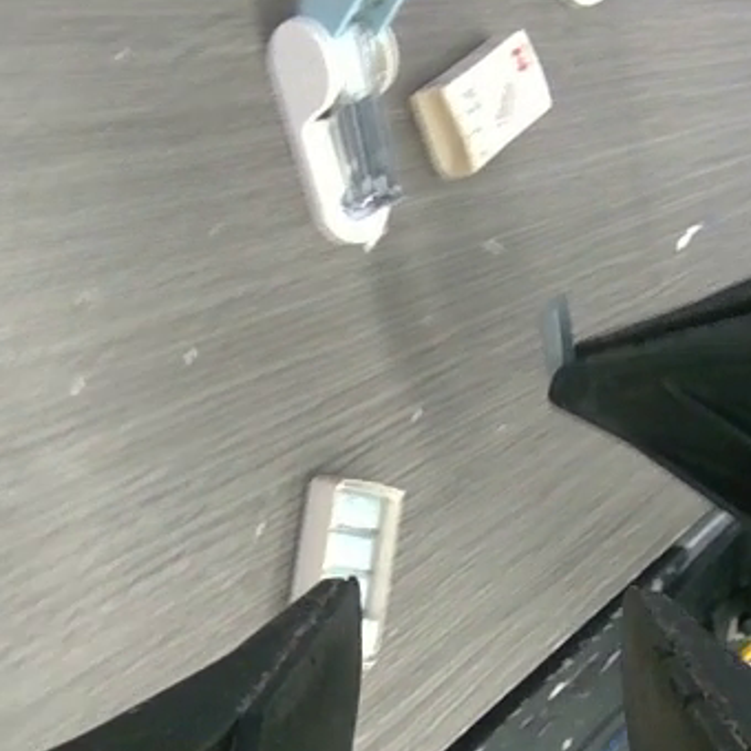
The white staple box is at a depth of 13 in.
